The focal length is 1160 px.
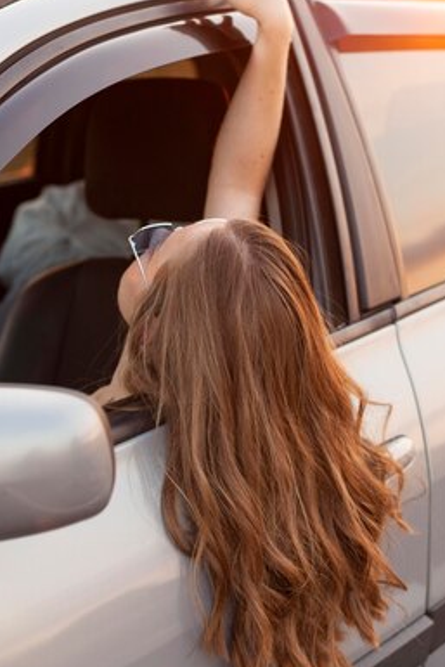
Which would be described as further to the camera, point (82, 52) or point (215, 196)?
point (215, 196)

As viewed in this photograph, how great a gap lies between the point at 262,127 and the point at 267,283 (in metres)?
0.42

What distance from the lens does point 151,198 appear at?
7.01 ft

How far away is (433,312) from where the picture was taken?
184cm

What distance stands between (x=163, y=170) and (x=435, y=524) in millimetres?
806

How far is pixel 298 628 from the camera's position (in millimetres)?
1453

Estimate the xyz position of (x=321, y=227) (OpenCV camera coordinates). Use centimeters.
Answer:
(15, -16, 174)

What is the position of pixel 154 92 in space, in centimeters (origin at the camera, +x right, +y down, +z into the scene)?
(-12, -44, 210)

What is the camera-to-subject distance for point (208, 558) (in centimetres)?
137

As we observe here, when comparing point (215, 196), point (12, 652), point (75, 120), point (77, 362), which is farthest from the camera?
point (75, 120)

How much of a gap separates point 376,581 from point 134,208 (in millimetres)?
918

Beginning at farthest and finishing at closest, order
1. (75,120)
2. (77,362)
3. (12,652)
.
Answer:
(75,120) > (77,362) > (12,652)

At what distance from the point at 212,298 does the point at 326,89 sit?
54 centimetres

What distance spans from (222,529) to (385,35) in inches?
37.1

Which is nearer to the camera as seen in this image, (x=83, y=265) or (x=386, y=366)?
(x=386, y=366)

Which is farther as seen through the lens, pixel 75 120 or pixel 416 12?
pixel 75 120

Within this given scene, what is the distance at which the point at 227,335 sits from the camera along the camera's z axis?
1.39m

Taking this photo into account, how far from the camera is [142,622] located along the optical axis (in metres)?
1.32

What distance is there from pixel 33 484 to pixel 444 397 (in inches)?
34.0

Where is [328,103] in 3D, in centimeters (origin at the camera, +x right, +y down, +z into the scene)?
(16, -35, 177)

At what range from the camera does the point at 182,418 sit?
139 cm

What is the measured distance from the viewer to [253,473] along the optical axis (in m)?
1.39

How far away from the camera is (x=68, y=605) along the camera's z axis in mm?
1257
